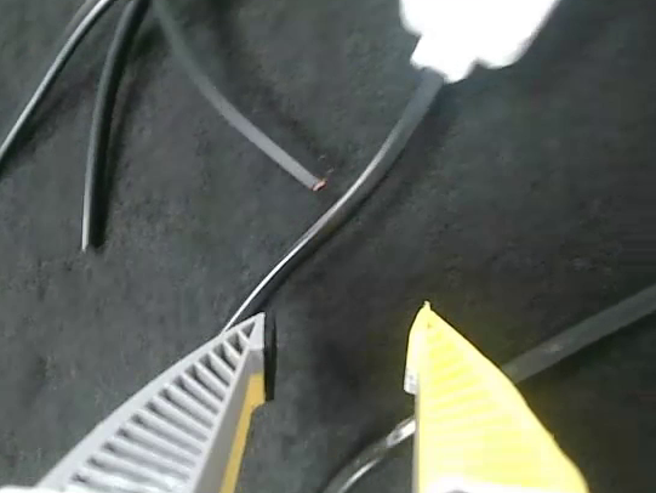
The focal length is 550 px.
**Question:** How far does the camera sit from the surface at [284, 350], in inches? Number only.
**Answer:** 5.4

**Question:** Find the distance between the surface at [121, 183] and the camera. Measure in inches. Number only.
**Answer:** 5.6

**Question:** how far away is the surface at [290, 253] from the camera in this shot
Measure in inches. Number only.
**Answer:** 5.2

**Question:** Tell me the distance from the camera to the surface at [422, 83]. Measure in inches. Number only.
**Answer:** 4.9

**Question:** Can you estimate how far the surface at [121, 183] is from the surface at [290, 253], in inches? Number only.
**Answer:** 1.9

